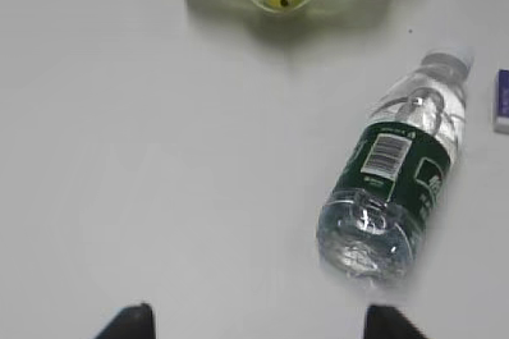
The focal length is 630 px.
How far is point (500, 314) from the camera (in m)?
0.370
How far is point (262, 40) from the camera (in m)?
0.490
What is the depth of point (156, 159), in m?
0.434
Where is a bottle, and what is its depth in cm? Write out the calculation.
Position in the image: (397, 182)
Endpoints: (355, 147), (444, 184)
Span in the image = sqrt((444 - 355)**2 + (184 - 147)**2) = 96 px
True span ~ 5.6 cm
Depth = focal length * true span / span in the image = 630 * 5.6 / 96 = 36.8 cm
